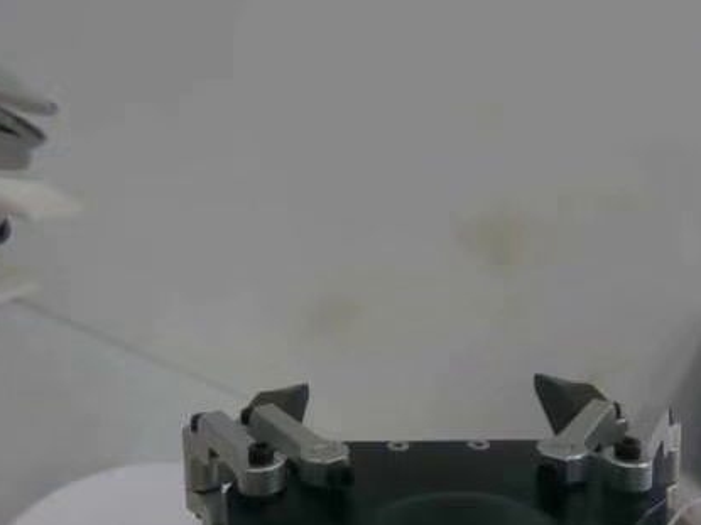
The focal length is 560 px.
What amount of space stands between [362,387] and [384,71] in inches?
15.67

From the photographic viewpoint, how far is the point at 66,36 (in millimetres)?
672

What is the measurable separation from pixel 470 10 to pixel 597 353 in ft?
1.577

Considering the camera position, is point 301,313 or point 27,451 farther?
point 301,313

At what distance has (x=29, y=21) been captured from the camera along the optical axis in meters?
0.669

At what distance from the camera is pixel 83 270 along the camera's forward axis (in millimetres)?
684

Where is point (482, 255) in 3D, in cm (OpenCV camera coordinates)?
(17.2, -0.9, 71.1)

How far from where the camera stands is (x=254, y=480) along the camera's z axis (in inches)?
5.80

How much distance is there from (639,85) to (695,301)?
12.19 inches

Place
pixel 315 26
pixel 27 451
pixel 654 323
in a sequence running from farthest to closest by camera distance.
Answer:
pixel 654 323, pixel 315 26, pixel 27 451

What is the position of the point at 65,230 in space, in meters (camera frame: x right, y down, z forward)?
(-0.332, -0.037, 0.679)

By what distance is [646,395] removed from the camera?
2.478ft

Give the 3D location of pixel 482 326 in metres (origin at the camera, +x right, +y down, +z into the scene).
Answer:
(0.175, 0.085, 0.725)

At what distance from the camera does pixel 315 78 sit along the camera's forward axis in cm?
67.2

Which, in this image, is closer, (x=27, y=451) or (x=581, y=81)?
(x=27, y=451)

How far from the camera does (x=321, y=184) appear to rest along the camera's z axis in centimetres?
68.8

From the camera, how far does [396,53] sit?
67.1 centimetres

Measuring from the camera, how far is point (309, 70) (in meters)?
0.672

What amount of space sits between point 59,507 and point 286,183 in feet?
1.376

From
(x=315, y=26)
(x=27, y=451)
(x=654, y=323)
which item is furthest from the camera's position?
(x=654, y=323)

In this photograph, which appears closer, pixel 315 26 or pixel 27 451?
pixel 27 451

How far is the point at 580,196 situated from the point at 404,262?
9.77 inches

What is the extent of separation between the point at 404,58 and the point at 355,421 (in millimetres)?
463
